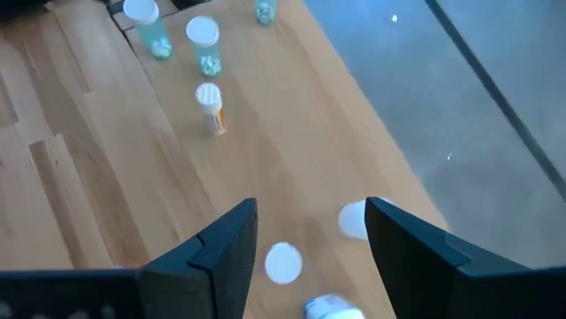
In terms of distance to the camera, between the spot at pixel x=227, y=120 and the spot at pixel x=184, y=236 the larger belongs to the spot at pixel x=184, y=236.
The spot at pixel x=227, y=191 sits 27.0 cm from the camera.
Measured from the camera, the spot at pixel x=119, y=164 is 40.3 cm away.
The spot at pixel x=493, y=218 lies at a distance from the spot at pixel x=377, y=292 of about 146.5 cm.
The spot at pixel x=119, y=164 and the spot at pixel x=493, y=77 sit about 189.1 cm from each other.
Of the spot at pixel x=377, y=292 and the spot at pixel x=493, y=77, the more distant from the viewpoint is the spot at pixel x=493, y=77.
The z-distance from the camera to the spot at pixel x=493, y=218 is 139.3 cm.
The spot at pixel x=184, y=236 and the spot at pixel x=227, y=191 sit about 16.8 cm from each other.
